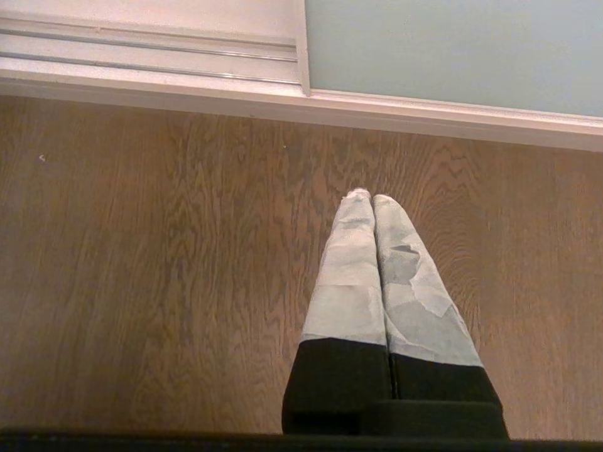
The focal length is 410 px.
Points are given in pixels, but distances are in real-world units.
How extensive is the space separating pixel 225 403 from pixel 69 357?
0.238m

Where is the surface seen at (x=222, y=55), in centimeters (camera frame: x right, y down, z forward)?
(-12.1, -26.4, 63.6)

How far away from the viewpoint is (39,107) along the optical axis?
2.303ft

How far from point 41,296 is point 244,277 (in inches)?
11.87

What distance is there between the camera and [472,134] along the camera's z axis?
0.647 m

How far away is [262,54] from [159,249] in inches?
13.43

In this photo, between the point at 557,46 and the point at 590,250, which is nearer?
the point at 557,46

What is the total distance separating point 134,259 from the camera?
2.101ft

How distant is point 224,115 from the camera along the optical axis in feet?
2.248

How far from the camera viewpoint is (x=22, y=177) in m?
0.675

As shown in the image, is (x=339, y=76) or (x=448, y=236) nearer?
(x=339, y=76)

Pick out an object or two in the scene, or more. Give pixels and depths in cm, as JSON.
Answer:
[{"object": "floor", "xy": [116, 251], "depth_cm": 64.4}]

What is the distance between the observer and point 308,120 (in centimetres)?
67.1

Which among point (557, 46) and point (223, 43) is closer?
point (557, 46)

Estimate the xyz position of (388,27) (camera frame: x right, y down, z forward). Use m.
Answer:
(0.101, -0.230, 0.460)

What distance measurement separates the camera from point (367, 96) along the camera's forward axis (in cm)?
60.0

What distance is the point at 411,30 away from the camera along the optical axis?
46.1 cm

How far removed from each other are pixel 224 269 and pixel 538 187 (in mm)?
530
